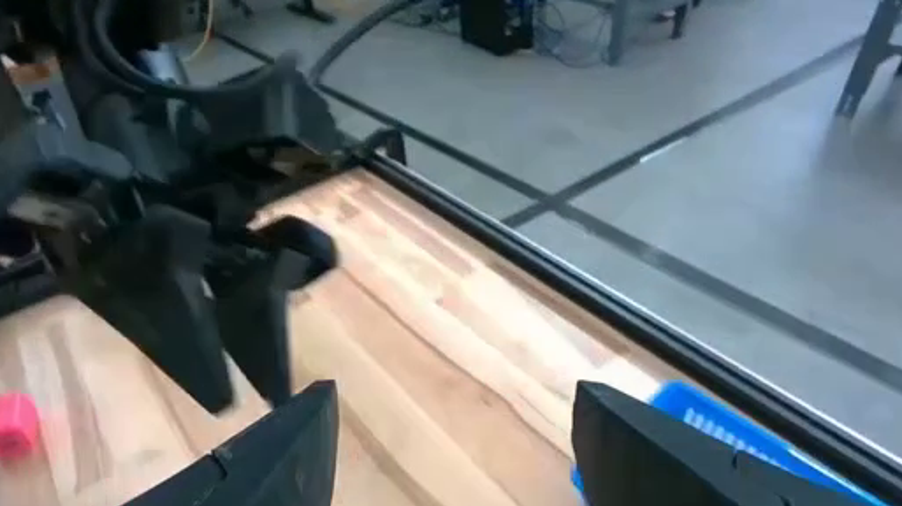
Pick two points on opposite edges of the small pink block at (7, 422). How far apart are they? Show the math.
Physical span ≈ 5.0 cm
Opposite edges: (7, 394), (7, 457)
Apparent span = 457 - 394 = 63 px
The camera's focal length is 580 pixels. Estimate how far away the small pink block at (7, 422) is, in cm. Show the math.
Distance from the camera = focal length * physical span / apparent span = 580 * 5.0 / 63 = 46.0 cm
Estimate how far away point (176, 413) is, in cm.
47.7
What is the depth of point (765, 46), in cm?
306.6
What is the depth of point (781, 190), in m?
2.097
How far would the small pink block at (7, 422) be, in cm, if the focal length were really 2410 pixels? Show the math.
Distance from the camera = focal length * physical span / apparent span = 2410 * 5.0 / 63 = 191.3 cm
